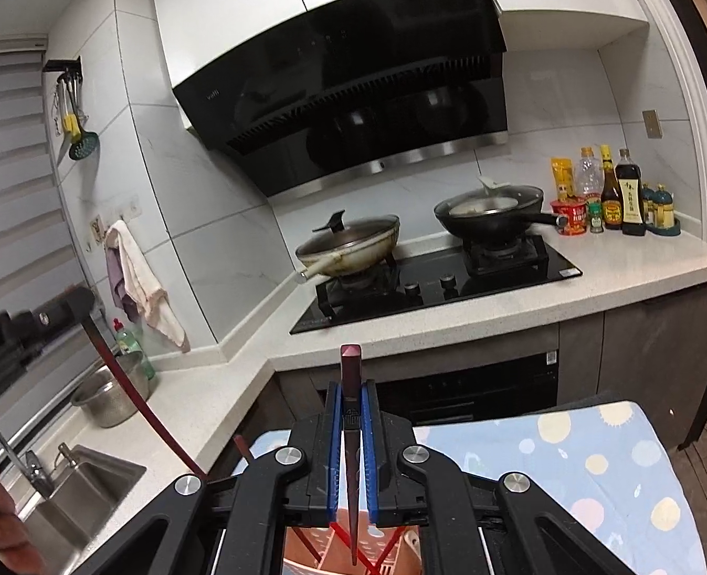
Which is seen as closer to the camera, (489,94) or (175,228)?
(175,228)

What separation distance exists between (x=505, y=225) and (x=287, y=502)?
81.0cm

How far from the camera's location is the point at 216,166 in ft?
3.092

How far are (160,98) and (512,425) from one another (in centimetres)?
113.2

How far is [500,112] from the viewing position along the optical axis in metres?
0.848

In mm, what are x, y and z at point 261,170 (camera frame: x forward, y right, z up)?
(1057, -320, 412)

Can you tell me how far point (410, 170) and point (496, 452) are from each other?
0.960m

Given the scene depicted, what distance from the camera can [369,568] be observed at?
0.719 ft

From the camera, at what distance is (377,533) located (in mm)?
238

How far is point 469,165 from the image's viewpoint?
1039 mm

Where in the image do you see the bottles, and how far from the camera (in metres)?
[618,196], 0.741 metres

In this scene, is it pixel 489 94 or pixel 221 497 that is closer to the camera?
pixel 221 497

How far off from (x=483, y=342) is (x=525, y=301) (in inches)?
5.01

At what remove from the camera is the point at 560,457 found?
325mm

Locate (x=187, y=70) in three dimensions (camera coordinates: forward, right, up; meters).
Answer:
(0.709, -0.483, 0.651)

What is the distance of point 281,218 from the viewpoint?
4.134 feet

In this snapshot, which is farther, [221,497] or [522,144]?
[522,144]

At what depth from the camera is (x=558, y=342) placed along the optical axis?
60.7cm

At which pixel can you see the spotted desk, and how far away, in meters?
(613, 463), 0.272 meters
